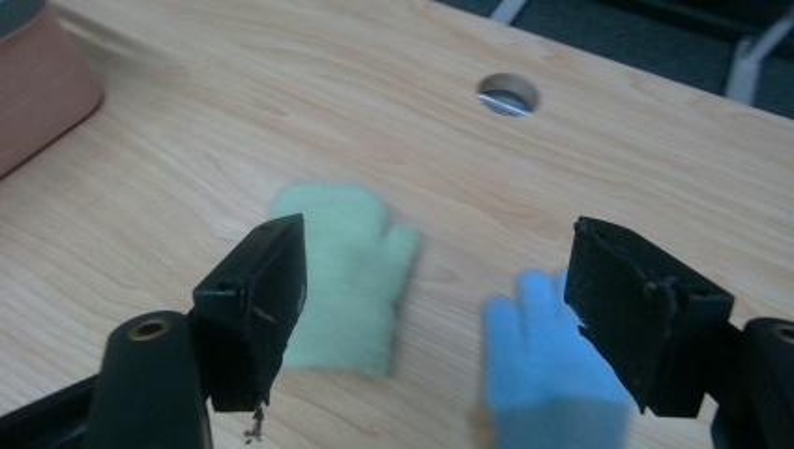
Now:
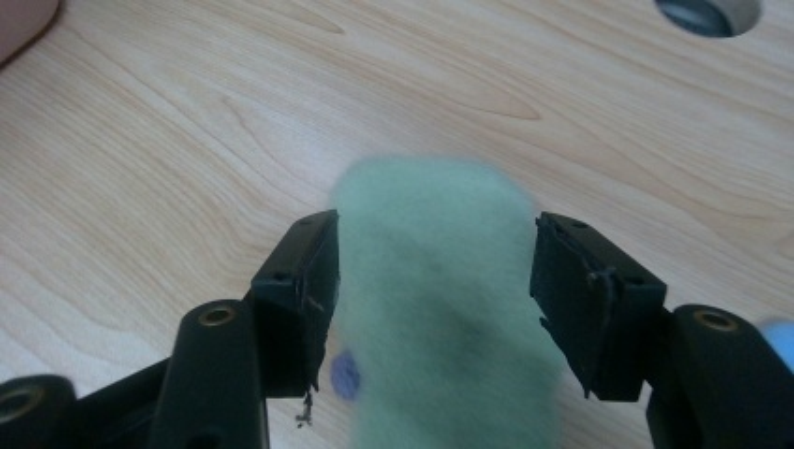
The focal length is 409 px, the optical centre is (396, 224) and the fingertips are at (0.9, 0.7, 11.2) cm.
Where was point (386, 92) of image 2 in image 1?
[310, 149]
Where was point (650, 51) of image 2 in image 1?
[473, 123]
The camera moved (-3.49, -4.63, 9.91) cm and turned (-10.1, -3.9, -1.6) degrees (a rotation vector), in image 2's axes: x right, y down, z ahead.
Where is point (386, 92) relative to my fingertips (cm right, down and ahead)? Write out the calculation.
In image 1: (310, 149)
Lens distortion: small
With the camera's turn undone = (310, 149) rotated by (10.1, 3.9, 1.6) degrees = (338, 70)
Disparity in x = 338 - 386 = -48 px
Pixels from centre = 338 - 396 = -58 px
Depth = (focal length × move right - pixels from centre × move ahead) / disparity = (409 × (-3.49) - (-58) × 9.91) / (-48) = (-1427.41 - (-574.78)) / (-48) = -852.63 / (-48) = 17.8 cm
Right of the camera = (x - centre x) × depth / focal length = (386 - 396) × 17.8 / 409 = -0.4 cm
Down from the camera = (y - centre y) × depth / focal length = (92 - 224) × 17.8 / 409 = -5.7 cm
From the fingertips = (right, down, depth) - fingertips = (-0.4, -5.7, 17.8) - (0.9, 0.7, 11.2) = (-1.3, -6.4, 6.6) cm
Between the fingers? no
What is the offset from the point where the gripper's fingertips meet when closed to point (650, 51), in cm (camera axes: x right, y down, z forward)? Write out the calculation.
In image 1: (473, 123)
Lens distortion: small
With the camera's turn undone = (473, 123) rotated by (10.1, 3.9, 1.6) degrees = (512, 43)
Disparity in x = 512 - 650 = -138 px
Pixels from centre = 512 - 396 = 116 px
Depth = (focal length × move right - pixels from centre × move ahead) / disparity = (409 × (-3.49) - 116 × 9.91) / (-138) = (-1427.41 - 1149.56) / (-138) = -2576.97 / (-138) = 18.7 cm
Right of the camera ≈ 11.8 cm
Down from the camera ≈ -8.0 cm
From the fingertips = (right, down, depth) - fingertips = (11.8, -8.0, 18.7) - (0.9, 0.7, 11.2) = (10.9, -8.7, 7.5) cm
Between the fingers? no
